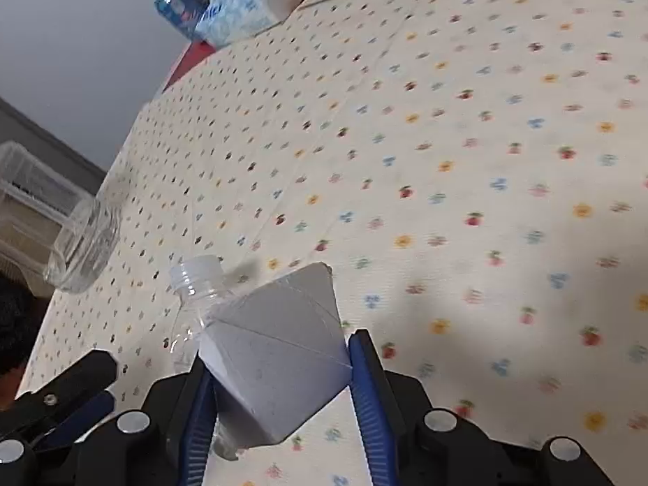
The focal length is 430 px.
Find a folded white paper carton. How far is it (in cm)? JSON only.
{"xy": [276, 361], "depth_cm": 10.3}
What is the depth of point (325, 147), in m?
0.29
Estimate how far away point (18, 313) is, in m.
0.67
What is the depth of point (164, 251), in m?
0.37
